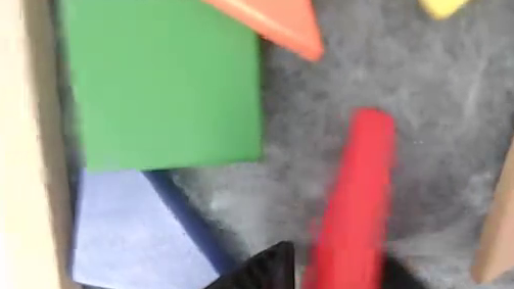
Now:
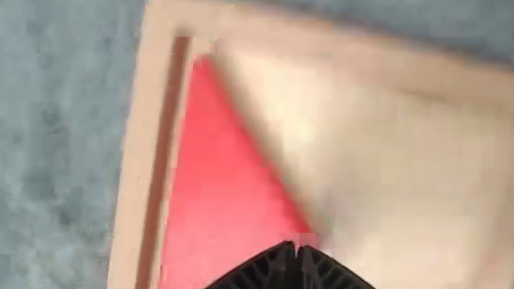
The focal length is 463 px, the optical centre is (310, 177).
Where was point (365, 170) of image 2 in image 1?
out of view
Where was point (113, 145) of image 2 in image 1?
out of view
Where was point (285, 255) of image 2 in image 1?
on the gripper
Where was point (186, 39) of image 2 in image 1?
out of view
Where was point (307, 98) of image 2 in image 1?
out of view
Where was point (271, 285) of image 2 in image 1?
on the gripper
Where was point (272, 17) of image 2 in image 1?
out of view
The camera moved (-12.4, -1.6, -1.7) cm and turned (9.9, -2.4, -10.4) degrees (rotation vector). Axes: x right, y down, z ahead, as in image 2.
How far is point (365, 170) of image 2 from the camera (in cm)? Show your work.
Same point in image 1: out of view, so can't triangulate
Depth by eye ≈ 14.9 cm
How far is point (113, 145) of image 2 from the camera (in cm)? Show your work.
Same point in image 1: out of view, so can't triangulate
Depth by eye ≈ 17.3 cm
